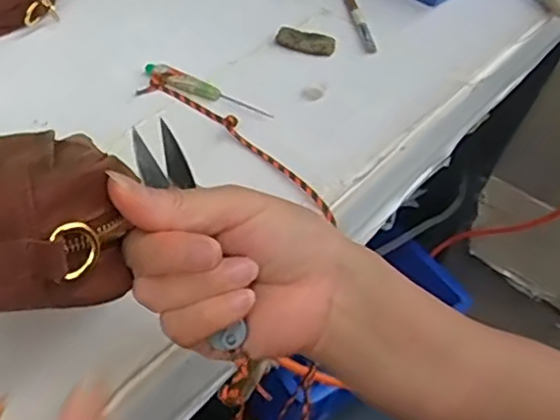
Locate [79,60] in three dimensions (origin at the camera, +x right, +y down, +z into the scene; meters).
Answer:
(-0.173, -0.129, 0.527)

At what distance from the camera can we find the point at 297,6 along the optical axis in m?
0.63

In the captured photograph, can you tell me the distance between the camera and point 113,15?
57.6 cm

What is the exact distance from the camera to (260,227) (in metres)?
0.27

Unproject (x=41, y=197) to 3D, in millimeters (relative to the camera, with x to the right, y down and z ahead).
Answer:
(-88, -4, 226)

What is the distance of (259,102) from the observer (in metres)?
0.51

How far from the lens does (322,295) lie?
0.28 metres

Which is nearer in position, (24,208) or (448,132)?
(24,208)

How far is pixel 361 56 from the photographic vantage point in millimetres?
585

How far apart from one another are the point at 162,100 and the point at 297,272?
10.93 inches

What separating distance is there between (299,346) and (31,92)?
334 millimetres

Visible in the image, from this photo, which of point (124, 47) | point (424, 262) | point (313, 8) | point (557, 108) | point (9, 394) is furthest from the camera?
point (424, 262)

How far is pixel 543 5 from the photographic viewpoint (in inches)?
26.97

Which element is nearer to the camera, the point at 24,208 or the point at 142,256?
the point at 24,208

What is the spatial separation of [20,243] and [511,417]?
0.25m

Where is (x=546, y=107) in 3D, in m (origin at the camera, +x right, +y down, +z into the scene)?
(0.366, -0.146, 0.934)

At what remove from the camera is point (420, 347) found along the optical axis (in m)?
0.32

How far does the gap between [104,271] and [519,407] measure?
0.22m

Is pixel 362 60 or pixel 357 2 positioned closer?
pixel 362 60

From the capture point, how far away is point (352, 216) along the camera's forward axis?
532 millimetres

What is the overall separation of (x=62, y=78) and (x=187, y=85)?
106mm

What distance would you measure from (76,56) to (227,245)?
33.4 cm

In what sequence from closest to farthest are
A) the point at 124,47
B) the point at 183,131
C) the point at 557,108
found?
the point at 183,131, the point at 124,47, the point at 557,108
